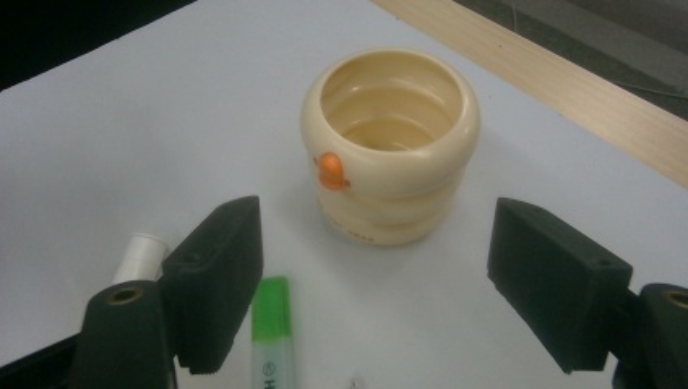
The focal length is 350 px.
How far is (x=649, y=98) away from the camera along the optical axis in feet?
3.949

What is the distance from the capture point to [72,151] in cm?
31.6

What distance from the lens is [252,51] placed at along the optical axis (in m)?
0.375

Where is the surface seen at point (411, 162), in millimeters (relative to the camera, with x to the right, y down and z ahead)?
(34, -16, 174)

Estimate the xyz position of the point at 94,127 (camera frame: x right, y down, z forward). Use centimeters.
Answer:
(-23.4, -6.5, 33.0)

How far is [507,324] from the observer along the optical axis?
0.223 meters

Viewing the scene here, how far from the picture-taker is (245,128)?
31.9 cm

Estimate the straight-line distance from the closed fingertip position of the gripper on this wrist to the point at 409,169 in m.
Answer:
0.070

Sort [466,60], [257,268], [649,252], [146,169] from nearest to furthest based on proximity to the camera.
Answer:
[257,268]
[649,252]
[146,169]
[466,60]

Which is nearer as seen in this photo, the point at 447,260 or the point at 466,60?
the point at 447,260

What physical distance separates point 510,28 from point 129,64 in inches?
58.18

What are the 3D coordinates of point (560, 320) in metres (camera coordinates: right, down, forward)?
(0.045, 0.026, 0.073)

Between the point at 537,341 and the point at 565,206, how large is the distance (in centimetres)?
10.6

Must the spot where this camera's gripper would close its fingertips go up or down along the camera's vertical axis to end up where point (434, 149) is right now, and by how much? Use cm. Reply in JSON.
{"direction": "up", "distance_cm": 3.1}

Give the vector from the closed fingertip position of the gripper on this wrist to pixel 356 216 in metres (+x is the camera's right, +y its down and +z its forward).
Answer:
(-0.001, 0.004, 0.104)

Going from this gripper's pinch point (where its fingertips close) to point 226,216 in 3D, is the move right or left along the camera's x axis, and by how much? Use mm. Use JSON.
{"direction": "left", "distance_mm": 37}

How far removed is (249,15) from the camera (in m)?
0.407

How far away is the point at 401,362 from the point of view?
0.215m

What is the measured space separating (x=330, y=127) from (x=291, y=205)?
10.6 centimetres

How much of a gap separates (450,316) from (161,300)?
0.666 feet

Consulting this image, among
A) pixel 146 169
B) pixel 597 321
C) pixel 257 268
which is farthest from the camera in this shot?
pixel 146 169

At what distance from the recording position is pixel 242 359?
0.723 ft

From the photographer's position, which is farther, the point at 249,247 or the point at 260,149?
the point at 260,149

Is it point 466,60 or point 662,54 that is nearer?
point 466,60

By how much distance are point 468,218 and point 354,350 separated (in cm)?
12.6

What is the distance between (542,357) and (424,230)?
0.339 feet

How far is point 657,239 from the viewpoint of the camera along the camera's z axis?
0.248 metres
